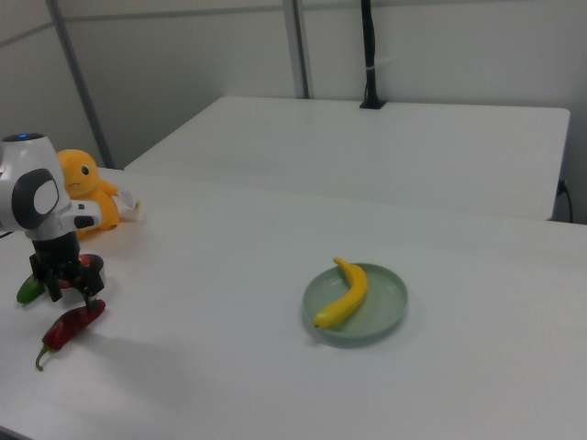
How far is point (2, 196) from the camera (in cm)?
83.7
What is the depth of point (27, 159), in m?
0.89
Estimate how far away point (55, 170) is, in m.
0.94
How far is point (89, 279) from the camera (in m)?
1.02
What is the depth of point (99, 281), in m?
1.04
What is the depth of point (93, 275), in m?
1.03
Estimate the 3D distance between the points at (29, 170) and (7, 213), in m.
0.08
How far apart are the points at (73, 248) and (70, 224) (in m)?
0.06
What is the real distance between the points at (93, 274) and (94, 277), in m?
0.006
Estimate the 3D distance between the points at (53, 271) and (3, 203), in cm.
23.5
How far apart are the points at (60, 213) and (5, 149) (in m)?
0.14
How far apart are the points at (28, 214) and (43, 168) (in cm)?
9.5
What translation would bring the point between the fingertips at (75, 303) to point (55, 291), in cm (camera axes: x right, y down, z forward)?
-4.2, -2.3, 0.7
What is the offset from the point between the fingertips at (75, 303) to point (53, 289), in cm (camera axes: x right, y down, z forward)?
-4.4, -2.9, 0.1
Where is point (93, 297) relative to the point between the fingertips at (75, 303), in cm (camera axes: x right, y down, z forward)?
4.6, -1.7, -3.4
